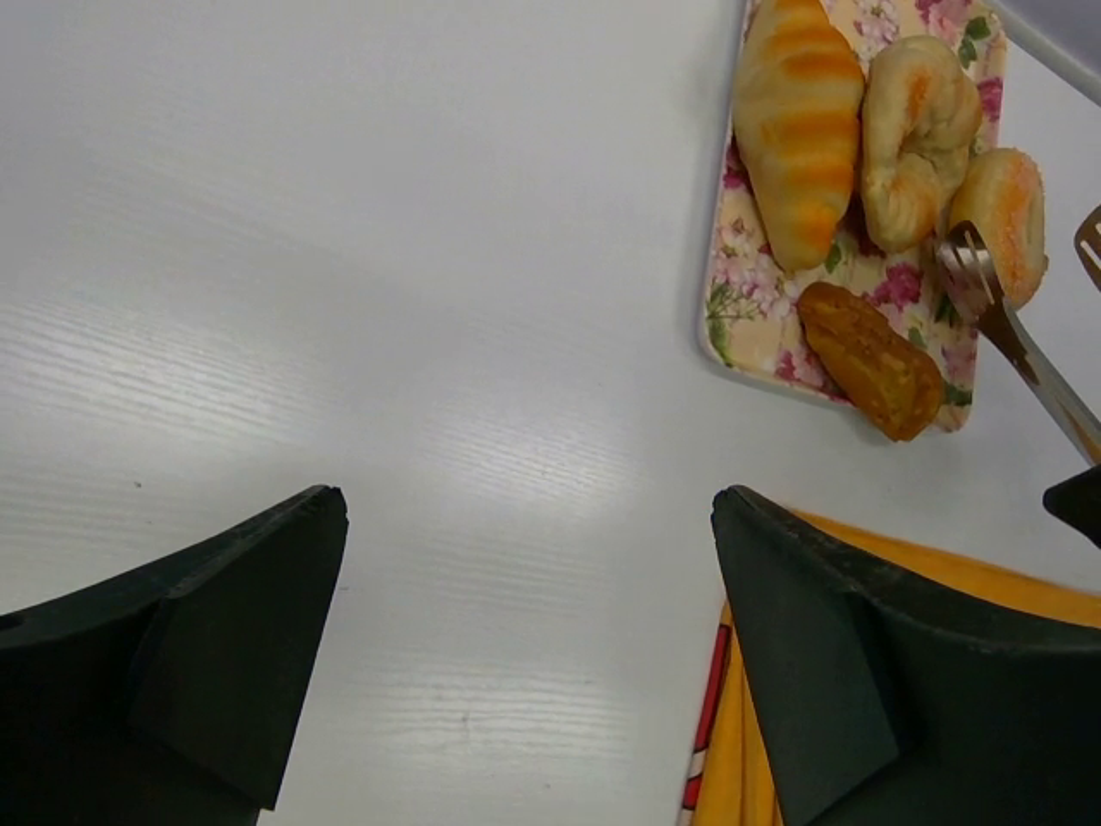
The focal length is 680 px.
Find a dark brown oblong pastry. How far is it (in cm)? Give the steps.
Position in the image: (869, 360)
Edge pixels: (803, 292), (932, 421)
Size in pixels = sqrt((932 - 803)^2 + (421 - 292)^2) = 182 px
Physical size ≈ 10.2 cm
Distance = focal length * physical size / size in pixels = 680 * 10.2 / 182 = 38.1 cm
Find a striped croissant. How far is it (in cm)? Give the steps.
Position in the image: (795, 117)
Edge pixels: (733, 130), (858, 142)
Size in pixels = sqrt((858 - 733)^2 + (142 - 130)^2) = 126 px
Physical size ≈ 6.3 cm
Distance = focal length * physical size / size in pixels = 680 * 6.3 / 126 = 34.0 cm
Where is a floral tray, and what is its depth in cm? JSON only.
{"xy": [744, 308], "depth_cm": 37.1}
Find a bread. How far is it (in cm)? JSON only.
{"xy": [1010, 202], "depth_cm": 37.6}
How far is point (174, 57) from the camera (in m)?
0.265
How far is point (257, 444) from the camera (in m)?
0.271
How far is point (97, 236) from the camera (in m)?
0.252
